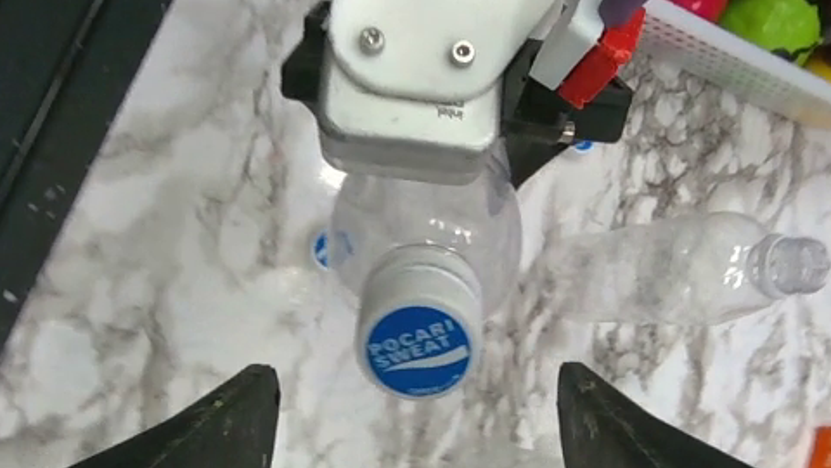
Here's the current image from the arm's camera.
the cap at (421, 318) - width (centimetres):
3
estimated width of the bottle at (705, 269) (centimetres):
6
